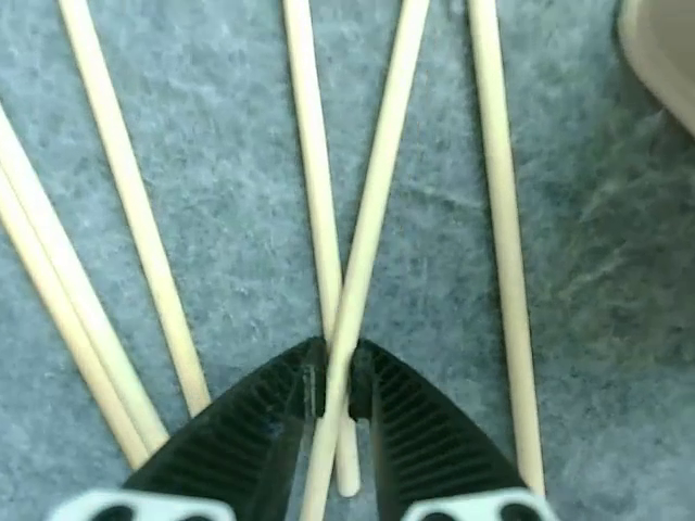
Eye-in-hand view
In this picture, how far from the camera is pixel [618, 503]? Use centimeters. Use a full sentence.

The depth of pixel [618, 503] is 13 centimeters.

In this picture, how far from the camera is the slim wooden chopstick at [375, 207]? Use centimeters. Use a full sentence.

The depth of the slim wooden chopstick at [375, 207] is 11 centimeters.

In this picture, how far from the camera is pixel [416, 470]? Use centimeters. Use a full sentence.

The depth of pixel [416, 470] is 8 centimeters.

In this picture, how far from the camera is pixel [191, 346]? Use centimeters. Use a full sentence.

The depth of pixel [191, 346] is 12 centimeters.

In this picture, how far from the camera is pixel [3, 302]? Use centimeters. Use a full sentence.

The depth of pixel [3, 302] is 12 centimeters.

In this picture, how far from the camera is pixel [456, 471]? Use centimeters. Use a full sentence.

The depth of pixel [456, 471] is 8 centimeters.

